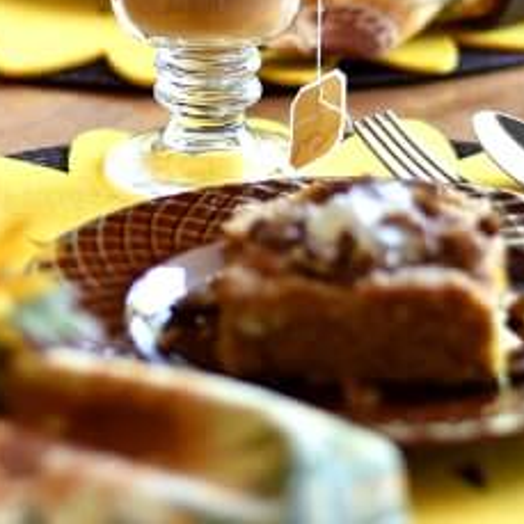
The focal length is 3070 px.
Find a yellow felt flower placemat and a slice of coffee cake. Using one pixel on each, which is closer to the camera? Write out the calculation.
Yellow felt flower placemat: pixel (99, 51), depth ≈ 122.0 cm
Slice of coffee cake: pixel (364, 287), depth ≈ 88.6 cm
Comparison: 88.6 < 122.0
Closer to the camera: slice of coffee cake
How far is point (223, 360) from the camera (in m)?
0.907
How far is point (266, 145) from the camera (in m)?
1.119
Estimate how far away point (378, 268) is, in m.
0.895
